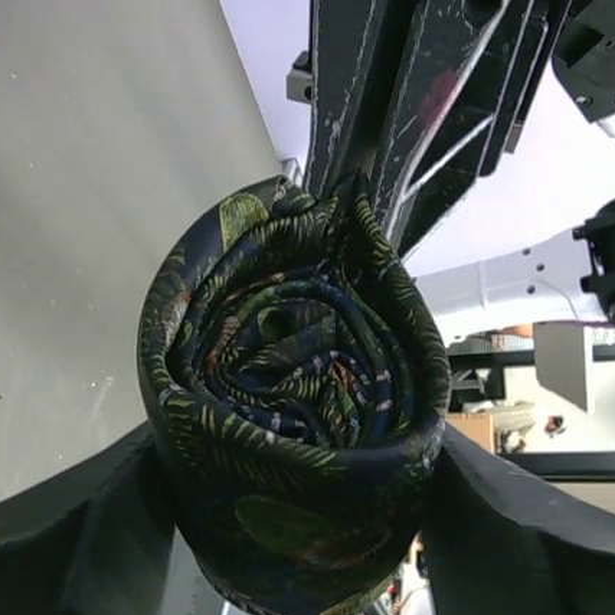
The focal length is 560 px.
Prompt: I'd like the real length of the dark paisley fabric near (294,370), please.
Response: 9.4 cm.

Prompt: How wide do my fingers need to spread to hold the dark paisley fabric near (294,370)?
Response: 5.3 cm.

Prompt: What's the range from the camera to the dark paisley fabric near (294,370)?
Response: 11.2 cm.

